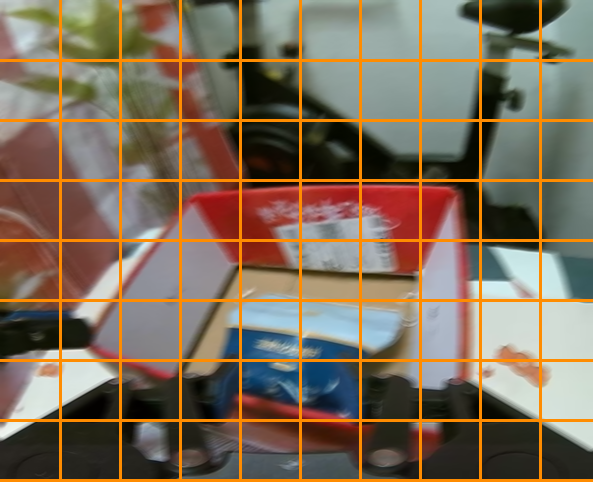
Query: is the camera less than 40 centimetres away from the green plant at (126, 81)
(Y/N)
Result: N.
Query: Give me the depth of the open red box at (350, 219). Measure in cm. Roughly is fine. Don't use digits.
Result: Thirty-four centimetres.
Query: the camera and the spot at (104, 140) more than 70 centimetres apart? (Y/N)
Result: N.
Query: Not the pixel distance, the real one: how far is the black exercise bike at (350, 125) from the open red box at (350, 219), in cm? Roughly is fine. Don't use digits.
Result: Fifty-three centimetres.
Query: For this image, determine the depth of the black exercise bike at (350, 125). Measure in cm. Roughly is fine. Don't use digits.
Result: Seventy-nine centimetres.
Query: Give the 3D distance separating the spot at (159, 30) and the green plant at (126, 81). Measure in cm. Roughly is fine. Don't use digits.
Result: Fifteen centimetres.
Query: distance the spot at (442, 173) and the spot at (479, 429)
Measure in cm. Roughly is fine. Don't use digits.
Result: Sixty-one centimetres.
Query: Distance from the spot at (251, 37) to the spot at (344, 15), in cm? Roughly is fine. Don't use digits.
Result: Thirty-two centimetres.
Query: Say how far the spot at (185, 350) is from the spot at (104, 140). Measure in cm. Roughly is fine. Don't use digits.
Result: Forty-two centimetres.
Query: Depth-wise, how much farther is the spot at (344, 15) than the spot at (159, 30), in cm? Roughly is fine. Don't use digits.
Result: Twenty-five centimetres.
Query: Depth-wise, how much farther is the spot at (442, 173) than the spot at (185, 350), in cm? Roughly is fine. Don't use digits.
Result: Twenty-four centimetres.
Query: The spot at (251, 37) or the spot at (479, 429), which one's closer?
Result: The spot at (479, 429).
